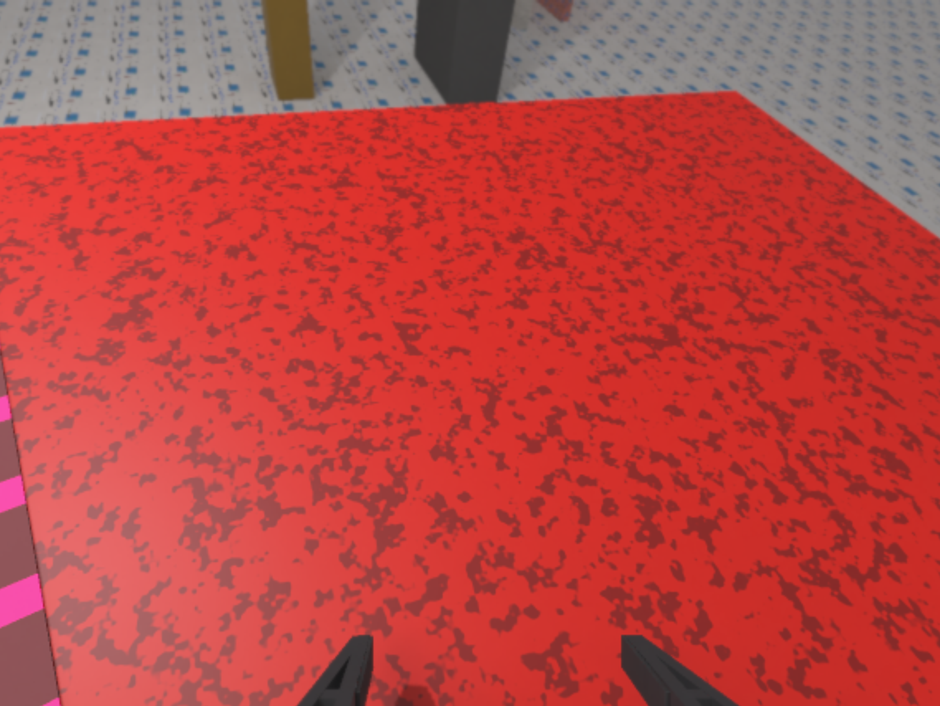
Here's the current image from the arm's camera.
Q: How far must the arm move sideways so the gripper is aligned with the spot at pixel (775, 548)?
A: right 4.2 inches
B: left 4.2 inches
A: A
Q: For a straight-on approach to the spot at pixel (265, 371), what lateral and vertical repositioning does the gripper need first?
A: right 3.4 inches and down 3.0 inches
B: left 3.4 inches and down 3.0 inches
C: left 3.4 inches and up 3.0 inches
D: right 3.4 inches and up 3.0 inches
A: C
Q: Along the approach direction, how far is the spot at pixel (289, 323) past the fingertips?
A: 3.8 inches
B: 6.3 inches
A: A
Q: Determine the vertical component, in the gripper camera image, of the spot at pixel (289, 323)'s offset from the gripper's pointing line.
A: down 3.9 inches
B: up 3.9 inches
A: B
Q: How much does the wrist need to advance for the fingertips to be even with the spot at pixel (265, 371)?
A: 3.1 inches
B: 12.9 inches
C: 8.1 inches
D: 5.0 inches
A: A
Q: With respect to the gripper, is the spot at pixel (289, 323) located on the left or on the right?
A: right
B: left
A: B
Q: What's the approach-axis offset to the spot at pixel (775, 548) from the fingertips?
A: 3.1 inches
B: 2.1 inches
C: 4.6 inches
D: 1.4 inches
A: B
